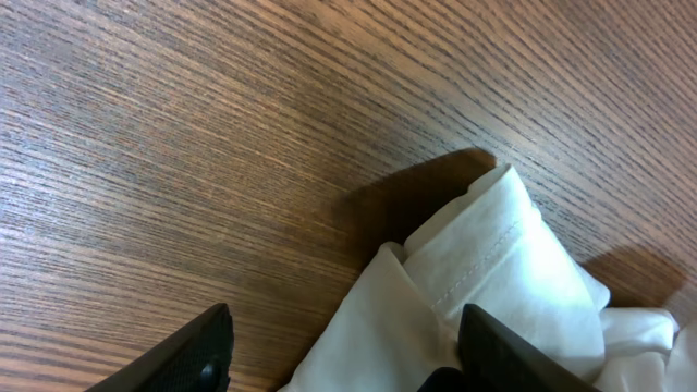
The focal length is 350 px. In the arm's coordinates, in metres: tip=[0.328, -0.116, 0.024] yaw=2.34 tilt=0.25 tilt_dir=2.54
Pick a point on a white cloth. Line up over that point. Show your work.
White cloth: pixel (485, 257)
Spot straight below the gripper: (321, 250)
Error right in the image ~ 0.051 m
Error up in the image ~ 0.004 m
Image right, in the arm's axes = (cos(yaw), sin(yaw)) = (cos(2.34), sin(2.34)) = (-0.696, 0.718)
Image up, in the arm's axes = (-sin(yaw), cos(yaw)) = (-0.718, -0.696)
Move = error right * image right + error up * image up = 0.051 * (-0.696, 0.718) + 0.004 * (-0.718, -0.696) = (-0.038, 0.034) m
New position = tip + move = (0.328, -0.116) + (-0.038, 0.034) = (0.290, -0.082) m
Distance to move = sqrt((-0.038)**2 + 0.034**2) = 0.051 m
Lined up to begin with (within 0.02 m)? 0.051 >= 0.02, so no
